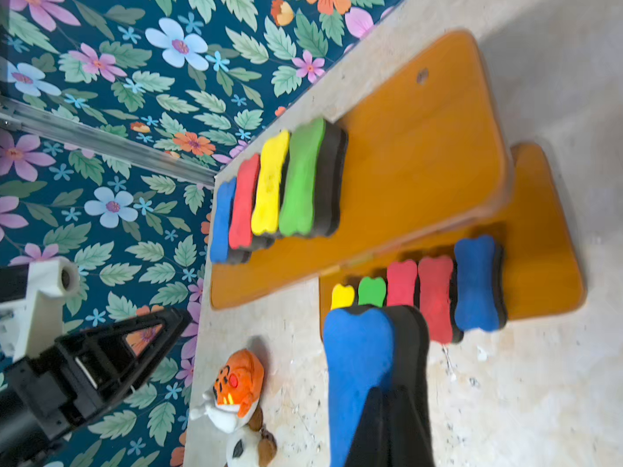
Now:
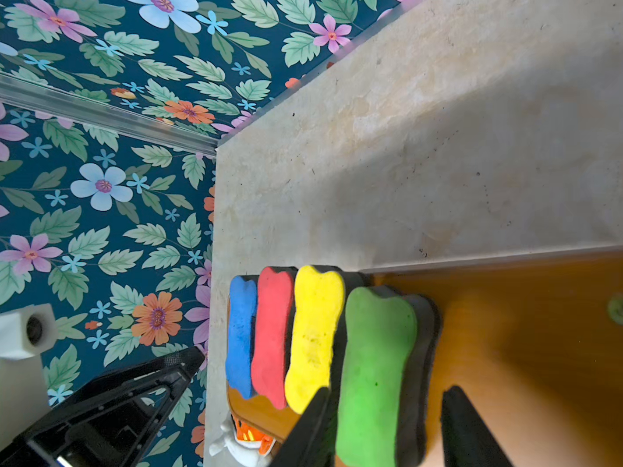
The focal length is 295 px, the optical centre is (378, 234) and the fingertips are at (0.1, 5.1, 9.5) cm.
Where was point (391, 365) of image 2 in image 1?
[311, 151]
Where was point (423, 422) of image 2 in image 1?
[337, 201]
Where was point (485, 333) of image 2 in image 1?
[366, 128]
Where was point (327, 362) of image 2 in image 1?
[277, 184]
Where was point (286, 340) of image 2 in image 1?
[253, 194]
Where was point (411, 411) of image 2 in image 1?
[326, 185]
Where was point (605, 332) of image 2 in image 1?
[416, 90]
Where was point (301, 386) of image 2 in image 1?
[262, 211]
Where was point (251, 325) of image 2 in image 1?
[230, 205]
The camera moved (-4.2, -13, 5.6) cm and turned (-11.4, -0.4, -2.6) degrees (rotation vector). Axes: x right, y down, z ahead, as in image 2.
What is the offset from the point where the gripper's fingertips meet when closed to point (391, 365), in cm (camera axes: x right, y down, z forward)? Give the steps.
In image 1: (311, 151)
Lens distortion: small
Without the rotation = (311, 151) rotated by (11.4, 0.4, 2.6) degrees = (313, 80)
Disparity in y = 80 - 365 = -285 px
Pixels from centre = 80 - 234 = -154 px
Depth = (focal length * move down - pixels from centre * move ahead) / disparity = (295 * (-13) - (-154) * 5.6) / (-285) = (-3835 - (-862.4)) / (-285) = -2972.6 / (-285) = 10.4 cm
Right of the camera ~ 0.5 cm
Down from the camera ~ 4.4 cm
From the fingertips = (right, down, depth) - fingertips = (0.5, 4.4, 10.4) - (0.1, 5.1, 9.5) = (0.4, -0.7, 0.9) cm
Between the fingers? maybe
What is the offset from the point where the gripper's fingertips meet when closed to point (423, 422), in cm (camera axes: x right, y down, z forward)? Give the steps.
In image 1: (337, 201)
Lens distortion: small
Without the rotation = (337, 201) rotated by (11.4, 0.4, 2.6) degrees = (340, 138)
Disparity in y = 138 - 422 = -284 px
Pixels from centre = 138 - 234 = -96 px
Depth = (focal length * move down - pixels from centre * move ahead) / disparity = (295 * (-13) - (-96) * 5.6) / (-284) = (-3835 - (-537.6)) / (-284) = -3297.4 / (-284) = 11.6 cm
Right of the camera ~ 1.8 cm
Down from the camera ~ 6.9 cm
From the fingertips = (right, down, depth) - fingertips = (1.8, 6.9, 11.6) - (0.1, 5.1, 9.5) = (1.7, 1.8, 2.1) cm
Between the fingers? no
